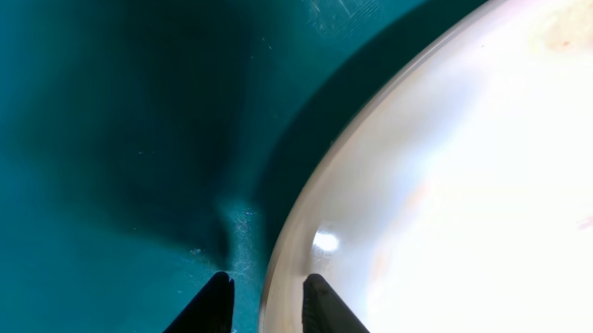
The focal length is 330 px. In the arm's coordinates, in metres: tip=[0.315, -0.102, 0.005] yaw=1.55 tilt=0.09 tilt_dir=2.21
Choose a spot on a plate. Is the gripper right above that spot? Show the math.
Plate: at (450, 171)
Spot straight below the gripper: (264, 274)
Gap right in the image ≈ 0.051 m
Gap up in the image ≈ 0.033 m
Image right, in the arm's axes = (cos(yaw), sin(yaw)) = (cos(1.55), sin(1.55)) = (0.021, 1.000)
Image up, in the arm's axes = (-sin(yaw), cos(yaw)) = (-1.000, 0.021)
Move = gap right * image right + gap up * image up = 0.051 * (0.021, 1.000) + 0.033 * (-1.000, 0.021) = (-0.032, 0.052) m
New position = tip + move = (0.315, -0.102) + (-0.032, 0.052) = (0.283, -0.050) m
Distance to move = sqrt((-0.032)^2 + 0.052^2) = 0.061 m
Lined up (within 0.02 m)? 0.061 >= 0.02, so no
